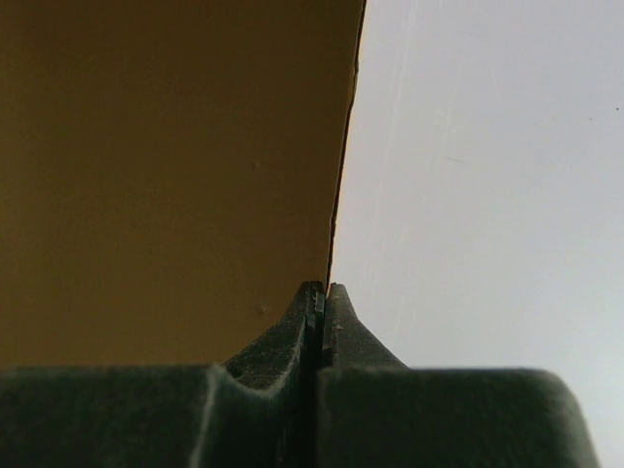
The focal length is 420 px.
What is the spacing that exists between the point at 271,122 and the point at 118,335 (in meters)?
0.122

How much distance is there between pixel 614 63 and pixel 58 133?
555 millimetres

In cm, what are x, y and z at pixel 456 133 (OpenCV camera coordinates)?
(18.1, -12.6, 51.5)

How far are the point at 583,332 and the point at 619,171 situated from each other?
0.226 m

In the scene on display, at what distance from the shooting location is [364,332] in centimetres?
9.3

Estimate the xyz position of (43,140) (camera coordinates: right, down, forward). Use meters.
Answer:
(-0.114, -0.040, 0.188)

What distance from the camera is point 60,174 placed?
0.190m

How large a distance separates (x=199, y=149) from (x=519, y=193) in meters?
0.463

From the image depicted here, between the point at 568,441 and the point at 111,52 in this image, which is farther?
the point at 111,52

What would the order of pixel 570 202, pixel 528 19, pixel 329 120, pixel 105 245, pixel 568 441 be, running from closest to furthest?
pixel 568 441 < pixel 329 120 < pixel 105 245 < pixel 528 19 < pixel 570 202

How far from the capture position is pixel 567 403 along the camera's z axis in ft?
0.099

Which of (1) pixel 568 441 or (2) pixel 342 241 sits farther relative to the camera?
(2) pixel 342 241

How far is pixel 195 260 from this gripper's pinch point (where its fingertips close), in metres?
0.070

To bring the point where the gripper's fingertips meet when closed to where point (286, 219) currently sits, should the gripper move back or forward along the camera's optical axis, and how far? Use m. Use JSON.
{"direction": "forward", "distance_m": 0.030}

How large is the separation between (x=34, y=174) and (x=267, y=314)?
11.9 centimetres

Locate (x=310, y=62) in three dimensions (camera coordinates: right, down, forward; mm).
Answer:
(0, -66, 164)

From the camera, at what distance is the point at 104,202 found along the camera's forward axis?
189mm

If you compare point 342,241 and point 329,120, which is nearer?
point 329,120

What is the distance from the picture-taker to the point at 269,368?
7.5 cm

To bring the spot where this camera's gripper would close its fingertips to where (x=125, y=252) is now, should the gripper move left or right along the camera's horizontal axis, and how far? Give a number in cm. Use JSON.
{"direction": "left", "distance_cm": 8.8}

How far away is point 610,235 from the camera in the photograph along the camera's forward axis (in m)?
0.515

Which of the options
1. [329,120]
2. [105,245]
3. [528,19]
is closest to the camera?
[329,120]

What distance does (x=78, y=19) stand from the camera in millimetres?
175

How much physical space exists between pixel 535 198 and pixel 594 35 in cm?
19.5

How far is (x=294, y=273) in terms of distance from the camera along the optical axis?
18.1 cm

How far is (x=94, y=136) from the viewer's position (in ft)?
0.602

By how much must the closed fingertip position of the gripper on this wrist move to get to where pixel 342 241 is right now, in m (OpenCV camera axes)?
(0.037, -0.010, 0.430)
